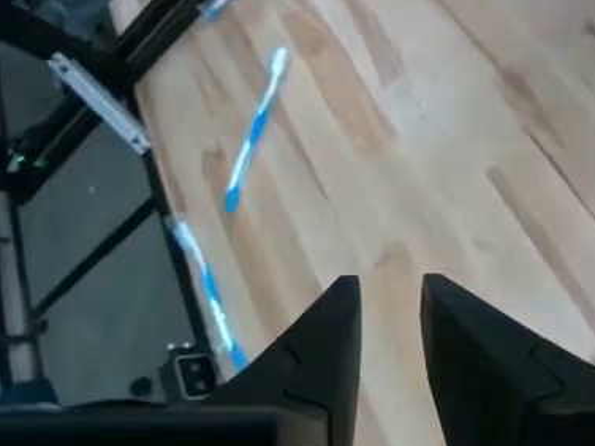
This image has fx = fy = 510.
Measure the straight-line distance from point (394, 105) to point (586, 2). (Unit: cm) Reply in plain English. The vector from point (394, 105) to point (586, 2) has a length of 17 centimetres.
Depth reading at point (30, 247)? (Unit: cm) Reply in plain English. From the lens, point (30, 247) is about 253 centimetres away.
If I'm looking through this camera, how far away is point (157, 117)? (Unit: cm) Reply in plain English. The camera is separated from point (157, 117) by 68 centimetres.
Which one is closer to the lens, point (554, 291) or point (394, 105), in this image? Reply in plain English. Looking at point (554, 291) and point (394, 105), what sits nearer the lens is point (554, 291).
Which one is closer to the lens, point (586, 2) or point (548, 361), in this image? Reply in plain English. Weighing point (586, 2) against point (548, 361) for camera distance, the nearer is point (548, 361).
